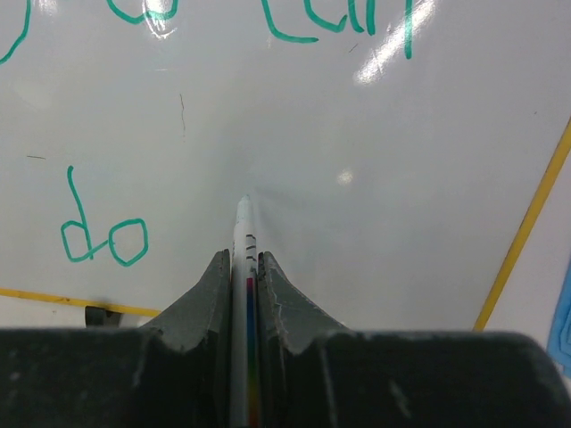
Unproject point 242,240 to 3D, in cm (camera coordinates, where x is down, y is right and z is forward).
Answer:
(1.1, -1.8, 15.5)

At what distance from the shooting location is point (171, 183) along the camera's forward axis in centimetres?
21.9

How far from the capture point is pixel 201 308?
87 millimetres

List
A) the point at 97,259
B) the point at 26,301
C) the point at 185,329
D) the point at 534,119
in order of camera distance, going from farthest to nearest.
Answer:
the point at 26,301, the point at 97,259, the point at 534,119, the point at 185,329

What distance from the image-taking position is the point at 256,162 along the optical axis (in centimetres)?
21.1

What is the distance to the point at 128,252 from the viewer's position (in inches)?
9.53

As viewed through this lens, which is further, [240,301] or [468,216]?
[468,216]

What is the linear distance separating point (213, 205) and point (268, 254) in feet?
0.315

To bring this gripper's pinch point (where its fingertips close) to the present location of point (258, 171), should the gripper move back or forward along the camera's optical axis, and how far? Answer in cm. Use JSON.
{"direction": "forward", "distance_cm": 6.5}

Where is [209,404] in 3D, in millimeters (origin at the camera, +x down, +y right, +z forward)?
(35, -14, 68)

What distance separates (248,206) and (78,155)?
0.106 m

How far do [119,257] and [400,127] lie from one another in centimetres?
18.7

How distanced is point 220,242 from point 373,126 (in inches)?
4.38

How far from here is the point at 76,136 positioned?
20.6cm

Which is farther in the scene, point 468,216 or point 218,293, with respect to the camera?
point 468,216

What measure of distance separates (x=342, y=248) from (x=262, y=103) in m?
0.098

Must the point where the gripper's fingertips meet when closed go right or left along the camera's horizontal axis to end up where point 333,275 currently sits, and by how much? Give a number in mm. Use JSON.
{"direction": "right", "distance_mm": 45}

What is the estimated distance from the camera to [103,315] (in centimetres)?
24.8

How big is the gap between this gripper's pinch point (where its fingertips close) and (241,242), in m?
0.009

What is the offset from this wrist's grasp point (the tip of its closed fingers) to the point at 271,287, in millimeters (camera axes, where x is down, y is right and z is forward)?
(2, 12, -45)

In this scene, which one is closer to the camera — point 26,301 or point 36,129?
point 36,129

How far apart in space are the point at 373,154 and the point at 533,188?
8.8cm

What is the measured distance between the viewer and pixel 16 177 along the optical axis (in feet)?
0.723

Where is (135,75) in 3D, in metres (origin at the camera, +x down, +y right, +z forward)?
(-0.069, -0.075, 0.186)

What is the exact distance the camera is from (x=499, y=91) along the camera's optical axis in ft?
0.613

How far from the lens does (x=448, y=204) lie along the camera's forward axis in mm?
219

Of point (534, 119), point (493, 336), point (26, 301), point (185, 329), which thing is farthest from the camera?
point (26, 301)
